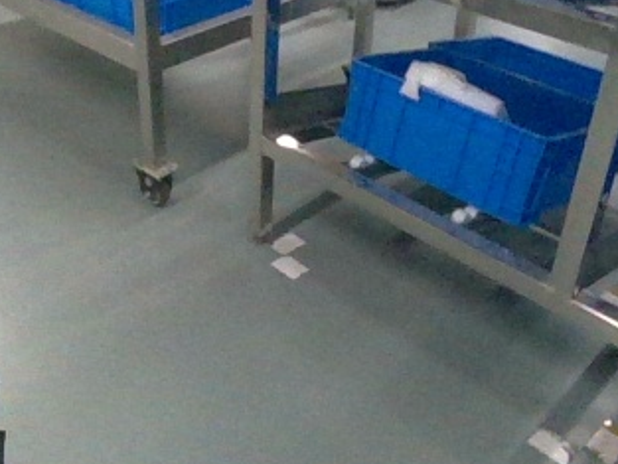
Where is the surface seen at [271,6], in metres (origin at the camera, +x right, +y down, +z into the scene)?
(-0.067, -0.404, 1.402)

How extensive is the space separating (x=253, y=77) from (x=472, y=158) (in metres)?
0.431

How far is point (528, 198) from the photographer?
1.313 metres

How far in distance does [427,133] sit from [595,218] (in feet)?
1.228

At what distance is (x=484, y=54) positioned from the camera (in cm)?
166.7

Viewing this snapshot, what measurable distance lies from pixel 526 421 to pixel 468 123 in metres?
0.497

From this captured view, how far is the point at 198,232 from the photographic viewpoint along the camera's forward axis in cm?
171.7

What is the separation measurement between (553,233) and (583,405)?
0.981 ft

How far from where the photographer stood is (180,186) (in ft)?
6.108

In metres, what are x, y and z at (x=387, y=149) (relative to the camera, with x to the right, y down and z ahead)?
(0.144, -0.154, 1.473)

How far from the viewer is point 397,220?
136.9 cm

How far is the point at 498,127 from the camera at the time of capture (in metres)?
1.312

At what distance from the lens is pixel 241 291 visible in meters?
1.572

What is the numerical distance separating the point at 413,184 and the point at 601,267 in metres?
0.431

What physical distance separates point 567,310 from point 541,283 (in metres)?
0.052

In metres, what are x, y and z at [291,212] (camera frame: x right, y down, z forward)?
(-0.041, -0.046, 1.801)

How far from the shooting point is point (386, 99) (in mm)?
1446

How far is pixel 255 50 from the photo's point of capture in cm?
145.7
